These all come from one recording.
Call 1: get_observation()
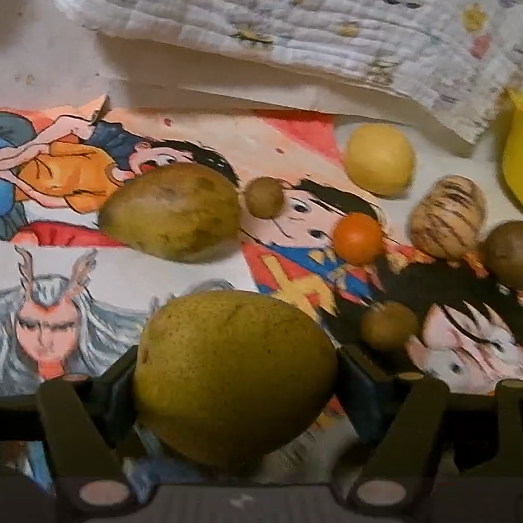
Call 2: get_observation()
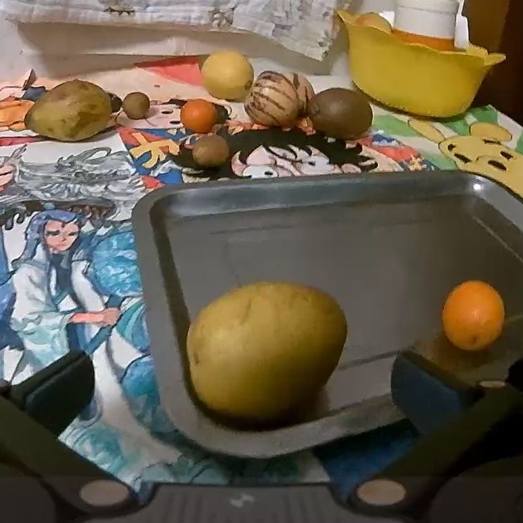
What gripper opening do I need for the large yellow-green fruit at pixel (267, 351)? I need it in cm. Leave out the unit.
6
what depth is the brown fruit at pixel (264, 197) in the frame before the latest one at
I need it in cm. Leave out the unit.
30
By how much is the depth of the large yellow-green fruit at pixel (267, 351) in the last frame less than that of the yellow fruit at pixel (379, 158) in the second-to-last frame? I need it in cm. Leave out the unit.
19
